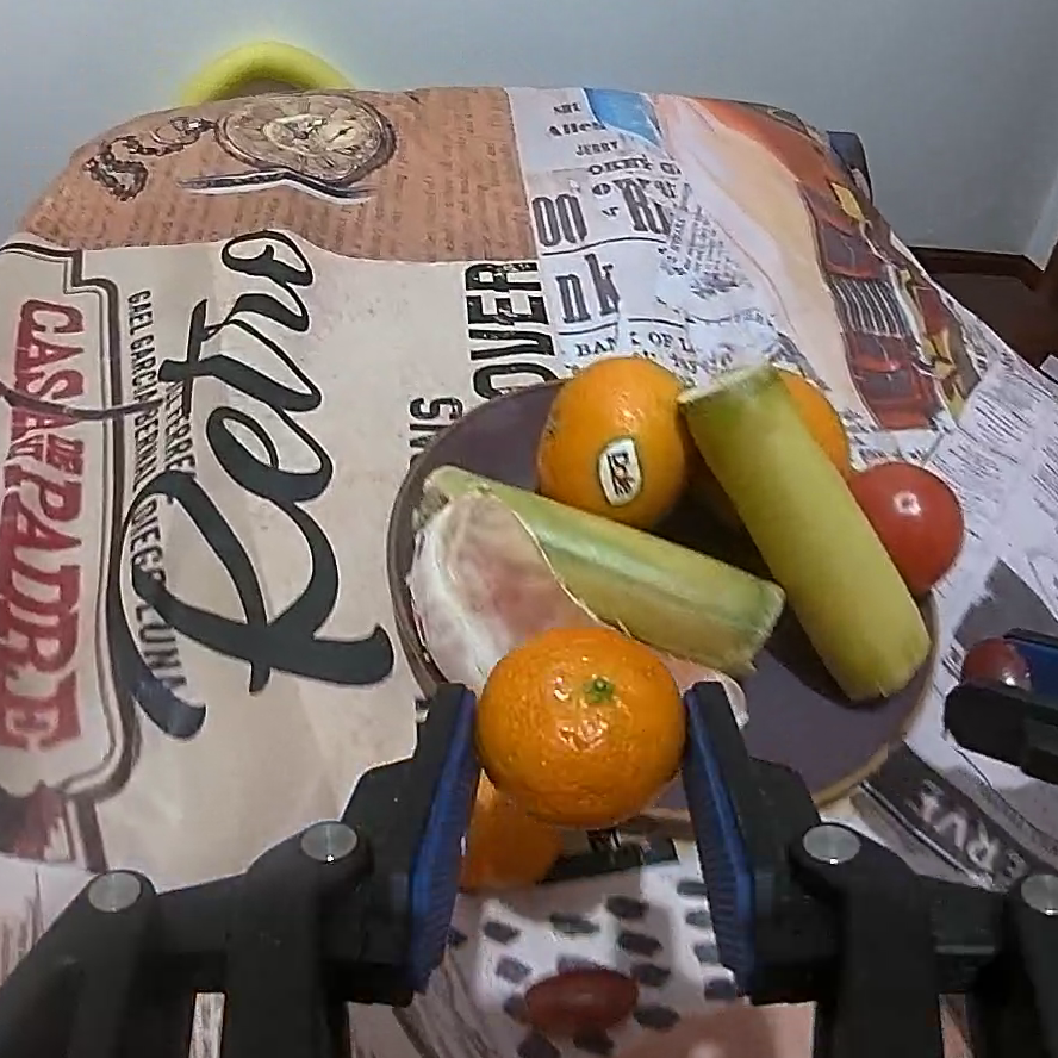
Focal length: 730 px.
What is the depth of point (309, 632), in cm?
22.1
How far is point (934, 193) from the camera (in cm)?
162.6
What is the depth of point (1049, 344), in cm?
168.0
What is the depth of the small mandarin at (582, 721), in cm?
11.2
